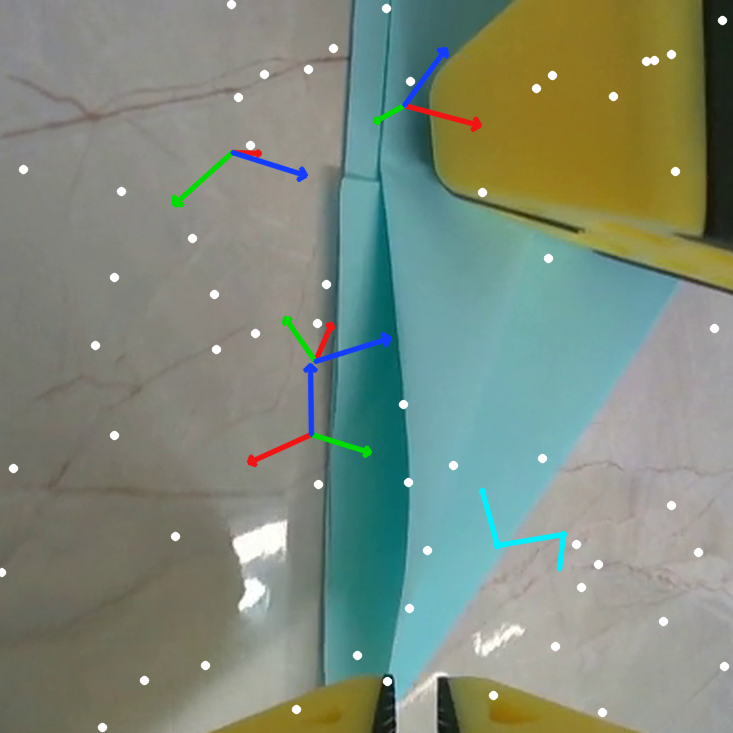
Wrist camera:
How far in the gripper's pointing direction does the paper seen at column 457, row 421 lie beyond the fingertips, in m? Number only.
0.043
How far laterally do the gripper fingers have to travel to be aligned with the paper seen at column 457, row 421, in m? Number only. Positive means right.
0.007
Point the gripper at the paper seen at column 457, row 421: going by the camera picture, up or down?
up
